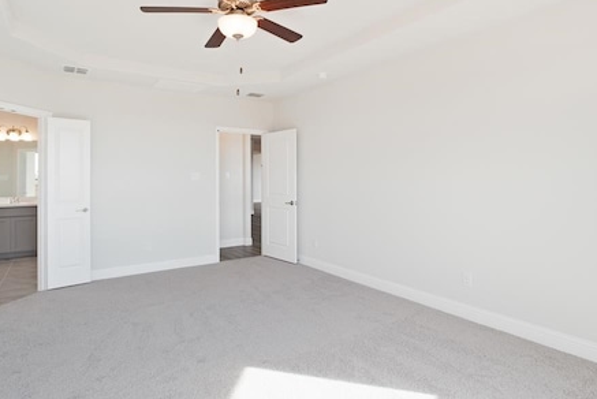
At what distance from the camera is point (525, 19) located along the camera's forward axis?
297cm

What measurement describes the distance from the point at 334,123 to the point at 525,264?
2776mm

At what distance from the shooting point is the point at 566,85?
2.79 meters

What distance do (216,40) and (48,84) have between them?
263 centimetres

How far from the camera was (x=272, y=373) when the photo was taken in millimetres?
2552

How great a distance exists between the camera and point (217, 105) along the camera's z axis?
5.58 m

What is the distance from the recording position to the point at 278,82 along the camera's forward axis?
486cm

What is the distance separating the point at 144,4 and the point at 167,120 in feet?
7.98

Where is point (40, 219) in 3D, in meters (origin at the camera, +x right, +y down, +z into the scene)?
(-3.06, 0.23, 4.21)

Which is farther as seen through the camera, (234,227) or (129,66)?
(234,227)

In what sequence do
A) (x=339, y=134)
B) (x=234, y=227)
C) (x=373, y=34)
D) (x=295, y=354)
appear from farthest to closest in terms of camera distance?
1. (x=234, y=227)
2. (x=339, y=134)
3. (x=373, y=34)
4. (x=295, y=354)

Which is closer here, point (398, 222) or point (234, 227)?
point (398, 222)

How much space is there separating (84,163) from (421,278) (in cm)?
418

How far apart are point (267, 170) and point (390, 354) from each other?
375 centimetres

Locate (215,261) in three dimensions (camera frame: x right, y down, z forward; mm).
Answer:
(-1300, 945, 5660)

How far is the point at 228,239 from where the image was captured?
281 inches

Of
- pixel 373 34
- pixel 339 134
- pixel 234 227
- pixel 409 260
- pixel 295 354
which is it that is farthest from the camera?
pixel 234 227

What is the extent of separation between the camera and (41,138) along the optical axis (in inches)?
164

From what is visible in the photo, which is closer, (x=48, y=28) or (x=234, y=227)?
(x=48, y=28)

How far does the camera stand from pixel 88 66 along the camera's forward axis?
398 cm

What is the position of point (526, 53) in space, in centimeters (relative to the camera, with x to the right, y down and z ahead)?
(185, -119, 298)

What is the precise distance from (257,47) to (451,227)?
2749 mm

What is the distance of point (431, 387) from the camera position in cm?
243
